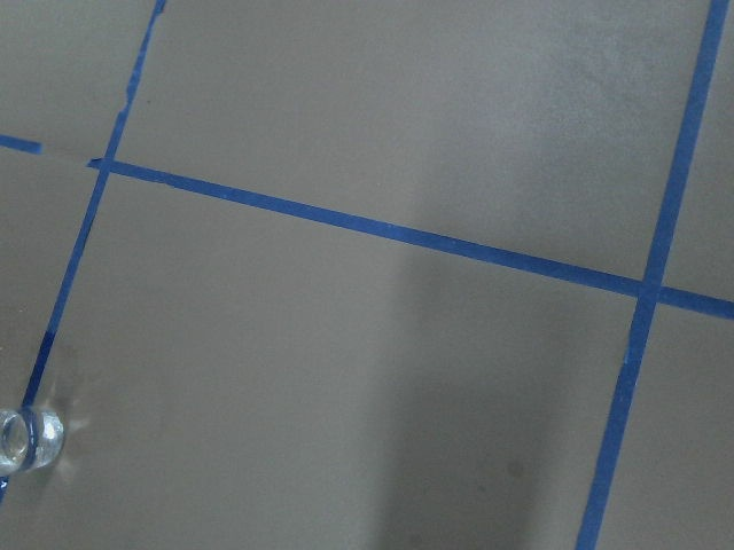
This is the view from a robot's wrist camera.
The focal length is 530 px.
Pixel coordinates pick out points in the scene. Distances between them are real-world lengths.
I'm wondering how far the point at (82,482) is from the point at (312,218).
257 mm

I'm wondering how far the point at (182,466) is from the point at (2,517).
162 mm

I'm wondering how far the point at (518,479) is from the point at (526,480).
5 mm

Estimate the camera's range to the point at (182,466).
367 mm

Is it the case that the point at (120,222) lies farther from the camera than the point at (518,479)?
Yes

Which has the larger depth value, the point at (526,480) or the point at (82,482)?
The point at (82,482)

Give me the range from the camera to the point at (2,517).
400 mm

Give the depth of the point at (312,218) relative to the camera.
369 mm

